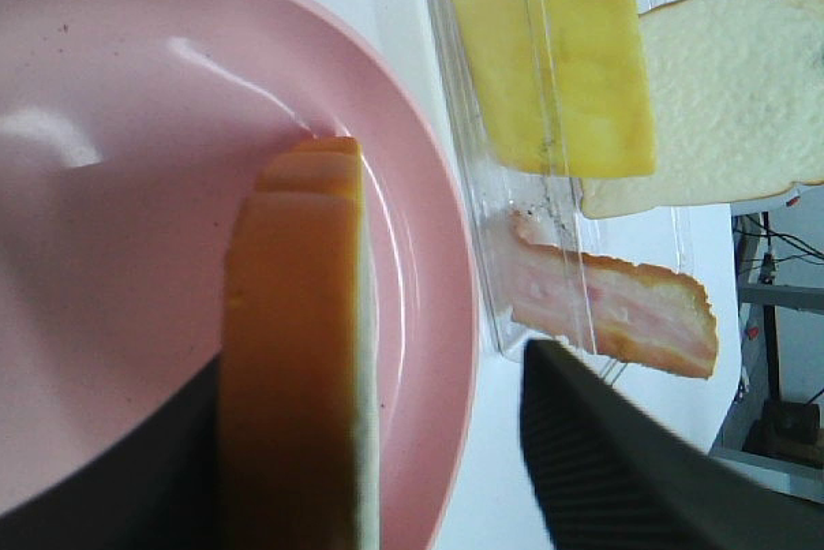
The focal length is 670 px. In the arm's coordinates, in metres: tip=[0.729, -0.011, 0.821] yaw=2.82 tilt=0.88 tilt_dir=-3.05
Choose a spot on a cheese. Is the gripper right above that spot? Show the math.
Cheese: at (573, 116)
Where the gripper would land: (136, 320)
Offset right in the image ≈ 0.146 m
Offset up in the image ≈ 0.062 m
Image right, in the arm's axes = (cos(yaw), sin(yaw)) = (cos(2.82), sin(2.82)) = (-0.949, 0.316)
Image up, in the arm's axes = (-sin(yaw), cos(yaw)) = (-0.316, -0.949)
Move = offset right · image right + offset up · image up = 0.146 · (-0.949, 0.316) + 0.062 · (-0.316, -0.949) = (-0.158, -0.013) m
Target = tip + move = (0.729, -0.011) + (-0.158, -0.013) = (0.571, -0.024) m
Distance to move = √((-0.158)² + (-0.013)²) = 0.159 m
Lined up (within 0.02 m)? 0.159 ≥ 0.02, so no
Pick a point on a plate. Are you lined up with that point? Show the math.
Plate: at (128, 86)
Where the gripper would land: (136, 320)
Offset right in the image ≈ -0.003 m
Offset up in the image ≈ 0.059 m
Image right, in the arm's axes = (cos(yaw), sin(yaw)) = (cos(2.82), sin(2.82)) = (-0.949, 0.316)
Image up, in the arm's axes = (-sin(yaw), cos(yaw)) = (-0.316, -0.949)
Move = offset right · image right + offset up · image up = -0.003 · (-0.949, 0.316) + 0.059 · (-0.316, -0.949) = (-0.016, -0.057) m
Target = tip + move = (0.729, -0.011) + (-0.016, -0.057) = (0.713, -0.068) m
Distance to move = √((-0.016)² + (-0.057)²) = 0.059 m
Lined up (within 0.02 m)? 0.059 ≥ 0.02, so no
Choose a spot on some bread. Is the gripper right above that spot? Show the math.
Bread: at (734, 55)
Where the gripper would land: (136, 320)
Offset right in the image ≈ 0.255 m
Offset up in the image ≈ 0.098 m
Image right, in the arm's axes = (cos(yaw), sin(yaw)) = (cos(2.82), sin(2.82)) = (-0.949, 0.316)
Image up, in the arm's axes = (-sin(yaw), cos(yaw)) = (-0.316, -0.949)
Move = offset right · image right + offset up · image up = 0.255 · (-0.949, 0.316) + 0.098 · (-0.316, -0.949) = (-0.273, -0.012) m
Target = tip + move = (0.729, -0.011) + (-0.273, -0.012) = (0.456, -0.023) m
Distance to move = √((-0.273)² + (-0.012)²) = 0.273 m
Lined up (within 0.02 m)? 0.273 ≥ 0.02, so no
